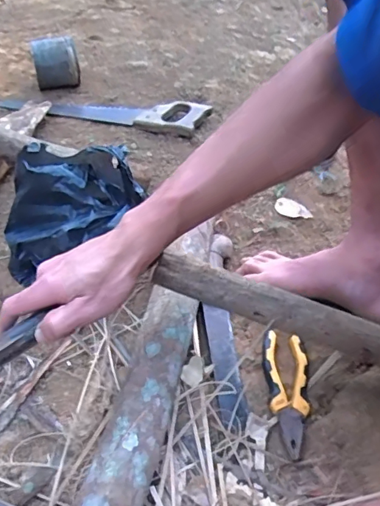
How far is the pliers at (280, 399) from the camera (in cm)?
54.9
